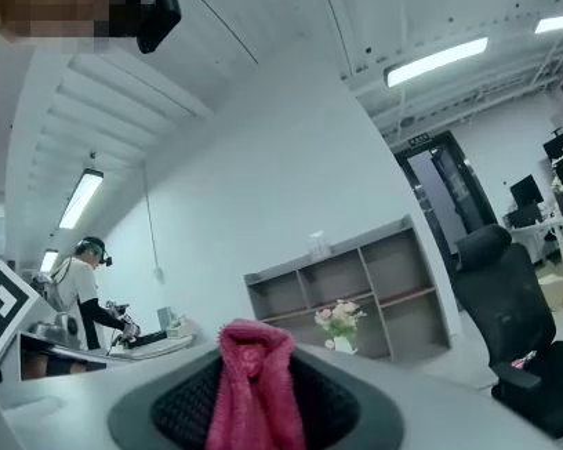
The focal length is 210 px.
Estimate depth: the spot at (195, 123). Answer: ~172 centimetres
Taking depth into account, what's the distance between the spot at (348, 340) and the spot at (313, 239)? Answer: ~52 centimetres
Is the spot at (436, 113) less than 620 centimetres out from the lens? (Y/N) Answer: Y
